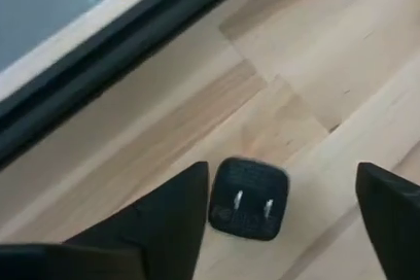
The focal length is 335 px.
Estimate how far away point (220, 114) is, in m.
0.181
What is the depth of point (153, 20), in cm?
17.0
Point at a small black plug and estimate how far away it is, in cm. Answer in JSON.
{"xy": [248, 199], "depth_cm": 13.7}
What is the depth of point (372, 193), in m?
0.094
